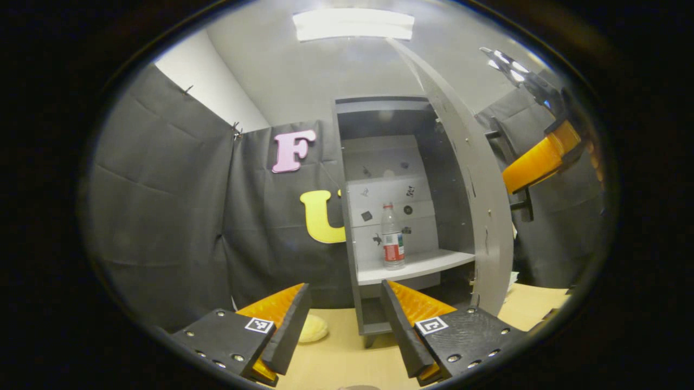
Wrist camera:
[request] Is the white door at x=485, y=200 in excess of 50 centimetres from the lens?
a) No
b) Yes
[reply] a
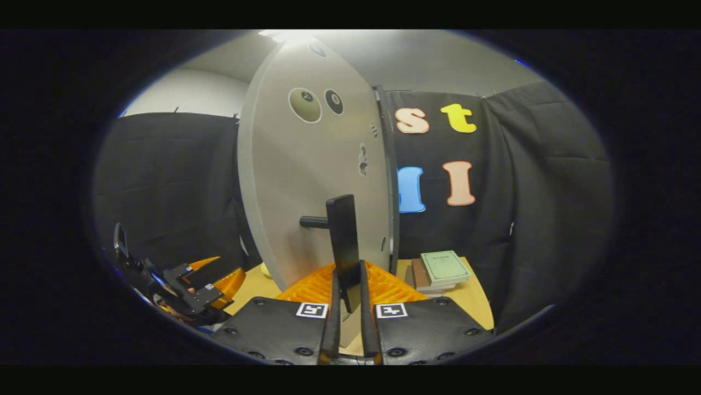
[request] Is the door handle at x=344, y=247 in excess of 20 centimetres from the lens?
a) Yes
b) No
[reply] b
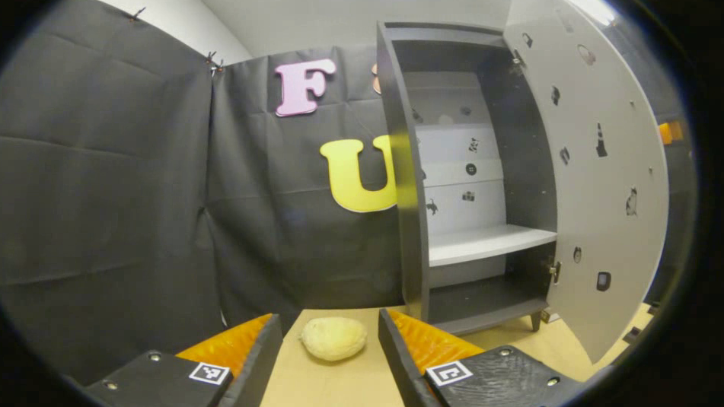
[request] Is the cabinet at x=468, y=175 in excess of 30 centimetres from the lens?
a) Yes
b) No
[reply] a
